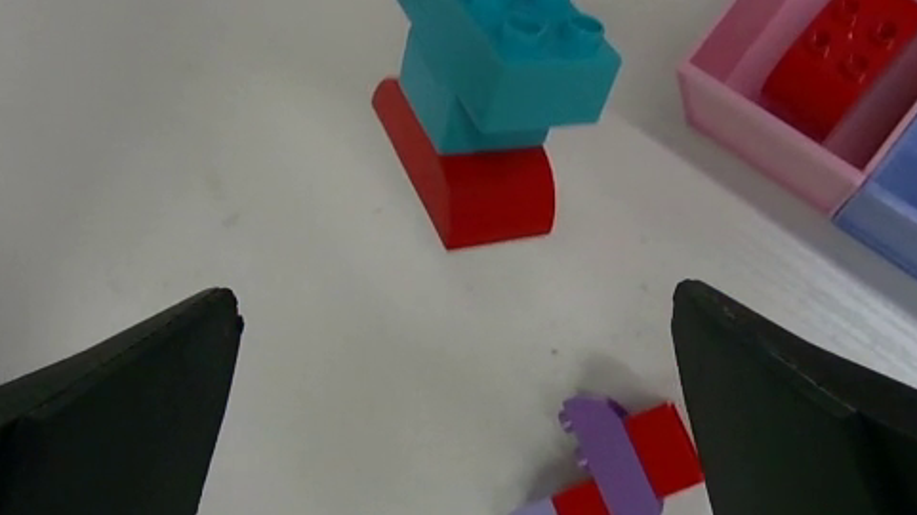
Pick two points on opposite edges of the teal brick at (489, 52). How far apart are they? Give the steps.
Real size: about 5.1 cm
Opposite edges: (416, 41), (618, 72)
Apparent size = sqrt((618 - 416)^2 + (72 - 41)^2) = 204 px
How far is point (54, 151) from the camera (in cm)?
44.5
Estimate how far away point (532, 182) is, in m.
0.200
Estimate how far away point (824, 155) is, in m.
0.248
